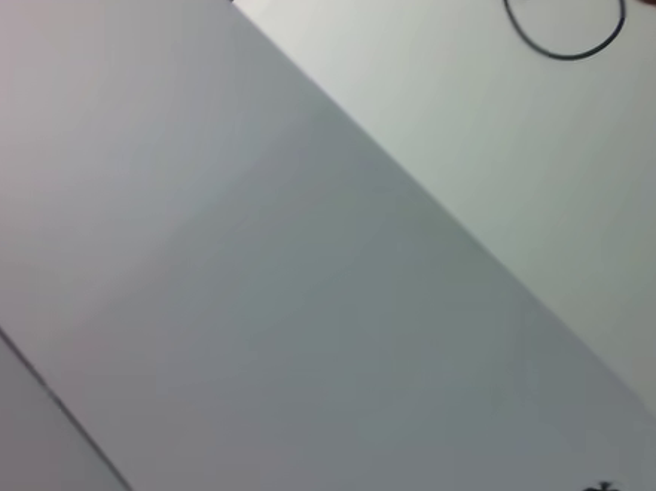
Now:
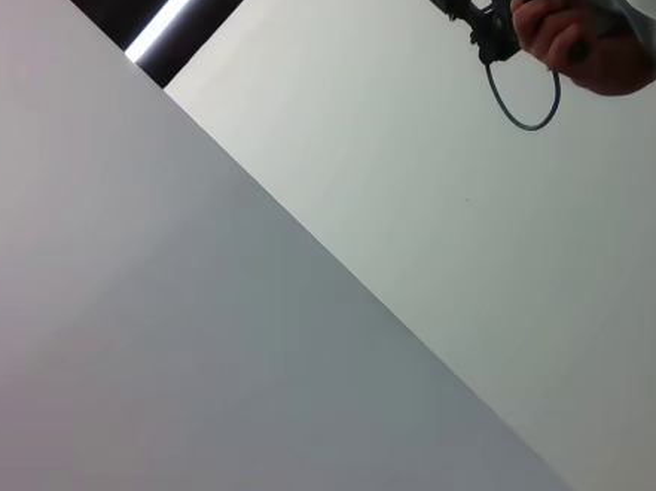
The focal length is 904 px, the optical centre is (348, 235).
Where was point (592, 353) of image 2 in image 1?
[655, 288]
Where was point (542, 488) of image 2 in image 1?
[625, 419]
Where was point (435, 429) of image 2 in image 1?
[518, 359]
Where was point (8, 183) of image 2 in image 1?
[94, 111]
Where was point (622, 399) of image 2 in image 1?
out of view
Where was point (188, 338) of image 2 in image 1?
[273, 266]
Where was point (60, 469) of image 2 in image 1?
[151, 390]
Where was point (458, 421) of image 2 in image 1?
[542, 352]
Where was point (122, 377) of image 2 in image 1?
[209, 302]
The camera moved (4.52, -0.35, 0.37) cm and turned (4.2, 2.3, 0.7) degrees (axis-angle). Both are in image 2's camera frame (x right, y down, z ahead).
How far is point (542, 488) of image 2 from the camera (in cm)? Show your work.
Same point in image 1: (625, 419)
Lens distortion: small
Corrected for the turn = (625, 419) rotated by (-4.2, -2.3, -0.7) degrees = (593, 483)
Disparity in x = 593 - 542 = 51 px
Pixels from centre = 593 - 348 = 245 px
Depth = (focal length × move right - pixels from centre × move ahead) / disparity = (904 × 4.52 - 245 × 0.37) / 51 = (4086.08 - 90.65) / 51 = 3995.43 / 51 = 78.3 cm
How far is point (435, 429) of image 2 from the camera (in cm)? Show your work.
Same point in image 1: (518, 359)
Lens distortion: small
Corrected for the turn = (518, 359) rotated by (-4.2, -2.3, -0.7) degrees = (485, 424)
Disparity in x = 485 - 435 = 50 px
Pixels from centre = 485 - 348 = 137 px
Depth = (focal length × move right - pixels from centre × move ahead) / disparity = (904 × 4.52 - 137 × 0.37) / 50 = (4086.08 - 50.69) / 50 = 4035.39 / 50 = 80.7 cm
